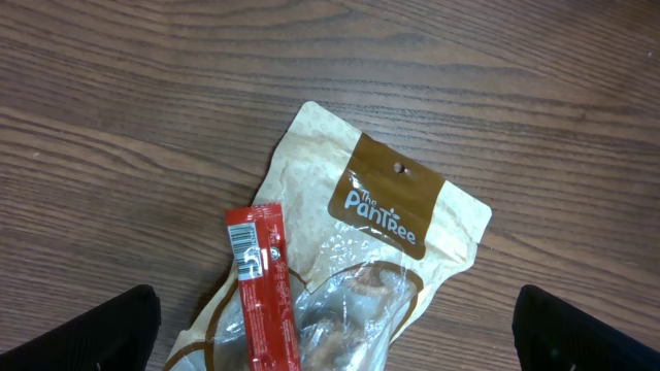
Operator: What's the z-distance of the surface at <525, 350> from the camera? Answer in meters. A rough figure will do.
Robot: about 0.09 m
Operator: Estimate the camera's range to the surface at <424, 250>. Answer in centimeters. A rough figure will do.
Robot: about 21 cm
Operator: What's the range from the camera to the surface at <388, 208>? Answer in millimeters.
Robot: about 212 mm
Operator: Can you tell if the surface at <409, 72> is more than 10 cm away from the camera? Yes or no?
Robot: yes
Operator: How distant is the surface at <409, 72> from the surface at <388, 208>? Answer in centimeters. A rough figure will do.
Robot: about 10 cm
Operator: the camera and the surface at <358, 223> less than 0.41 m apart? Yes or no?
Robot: yes
